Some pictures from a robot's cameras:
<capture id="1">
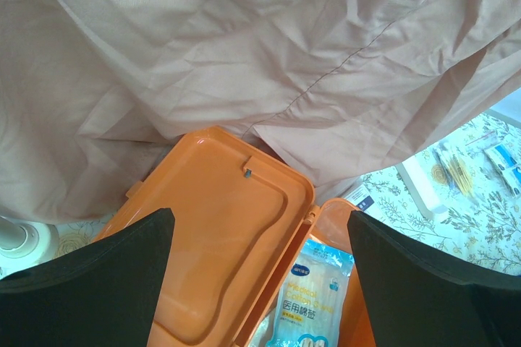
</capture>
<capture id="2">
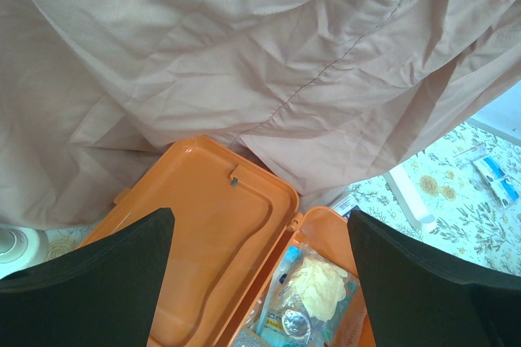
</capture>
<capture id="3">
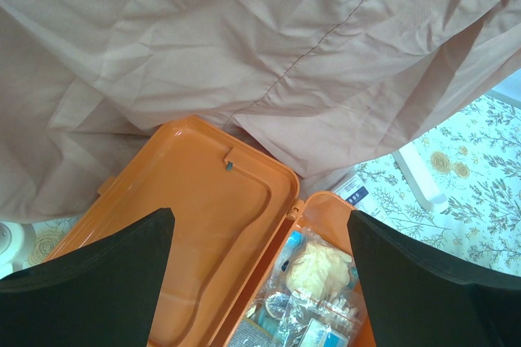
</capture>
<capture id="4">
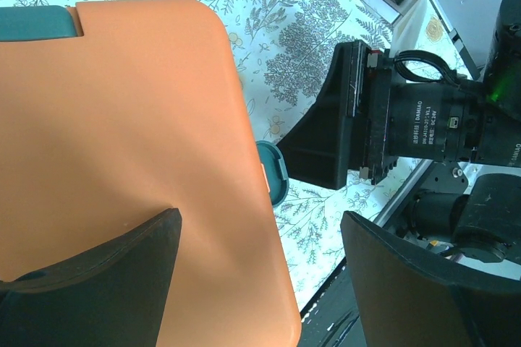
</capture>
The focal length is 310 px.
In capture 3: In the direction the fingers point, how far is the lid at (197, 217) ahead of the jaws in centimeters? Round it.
Roughly 8 centimeters.
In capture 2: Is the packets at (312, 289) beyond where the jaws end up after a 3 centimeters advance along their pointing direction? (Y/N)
Y.
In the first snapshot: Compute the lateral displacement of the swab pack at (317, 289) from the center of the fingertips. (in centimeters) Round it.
Right 7 centimeters.
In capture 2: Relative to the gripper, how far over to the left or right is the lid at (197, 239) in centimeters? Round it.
Left 7 centimeters.
